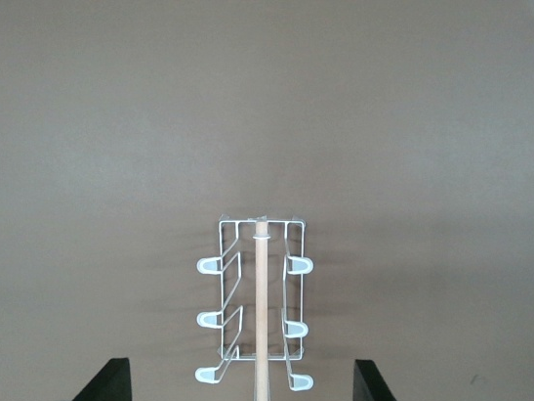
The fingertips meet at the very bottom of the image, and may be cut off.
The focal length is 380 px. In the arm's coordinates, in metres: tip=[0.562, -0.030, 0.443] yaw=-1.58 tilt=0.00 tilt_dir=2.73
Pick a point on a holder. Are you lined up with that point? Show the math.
Holder: at (257, 313)
Where the gripper would land: (257, 272)
Gap right in the picture ≈ -0.001 m
Gap up in the picture ≈ -0.049 m
Picture right, in the arm's axes = (cos(yaw), sin(yaw)) = (cos(-1.58), sin(-1.58)) = (-0.009, -1.000)
Picture up, in the arm's axes = (-sin(yaw), cos(yaw)) = (1.000, -0.009)
Move = gap right × picture right + gap up × picture up = -0.001 × (-0.009, -1.000) + (-0.049) × (1.000, -0.009) = (-0.049, 0.001) m
Target = tip + move = (0.562, -0.030) + (-0.049, 0.001) = (0.513, -0.029) m
Length of the move = √((-0.049)² + 0.001²) = 0.049 m
Lined up (within 0.02 m)? 0.049 ≥ 0.02, so no
